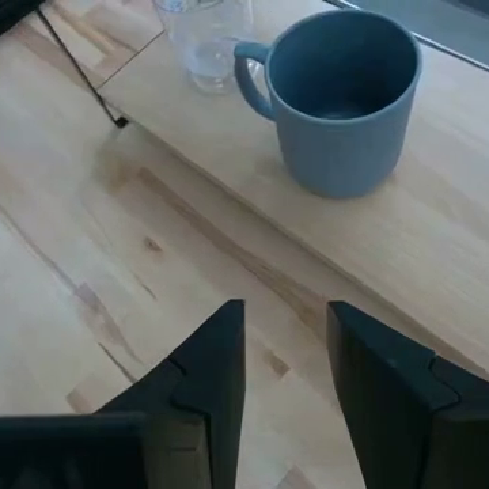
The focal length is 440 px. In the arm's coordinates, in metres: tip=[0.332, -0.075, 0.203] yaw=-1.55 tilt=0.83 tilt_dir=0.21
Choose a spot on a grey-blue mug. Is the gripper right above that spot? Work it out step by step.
Grey-blue mug: pixel (345, 101)
Spot straight below the gripper: (335, 408)
Offset right in the picture ≈ 0.025 m
Offset up in the picture ≈ 0.200 m
Picture right, in the arm's axes = (cos(yaw), sin(yaw)) = (cos(-1.55), sin(-1.55)) = (0.021, -1.000)
Picture up, in the arm's axes = (-sin(yaw), cos(yaw)) = (1.000, 0.021)
Move = offset right × picture right + offset up × picture up = 0.025 × (0.021, -1.000) + 0.200 × (1.000, 0.021) = (0.201, -0.021) m
New position = tip + move = (0.332, -0.075) + (0.201, -0.021) = (0.533, -0.096) m
Distance to move = √(0.201² + (-0.021)²) = 0.202 m
Lined up (within 0.02 m)? 0.202 ≥ 0.02, so no
